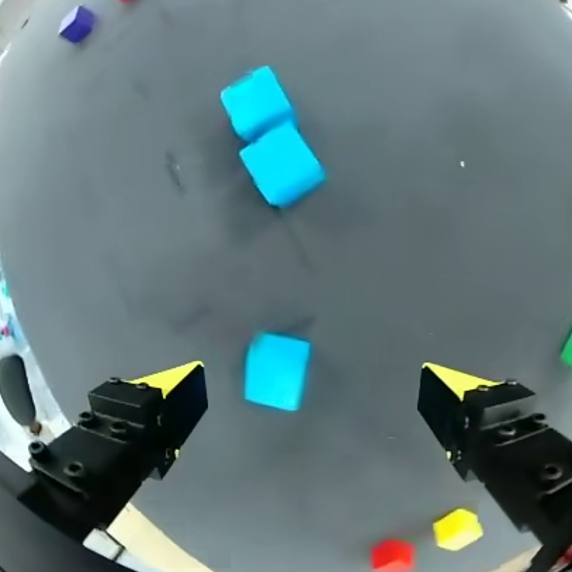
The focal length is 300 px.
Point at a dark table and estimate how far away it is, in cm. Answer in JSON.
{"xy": [479, 125], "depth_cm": 14.8}
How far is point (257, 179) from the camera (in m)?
0.14
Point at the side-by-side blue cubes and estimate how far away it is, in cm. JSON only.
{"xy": [283, 167], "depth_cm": 13.8}
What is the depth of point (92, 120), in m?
0.18
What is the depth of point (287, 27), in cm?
15.7
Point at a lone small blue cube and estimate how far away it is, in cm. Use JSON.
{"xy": [277, 370], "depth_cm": 14.9}
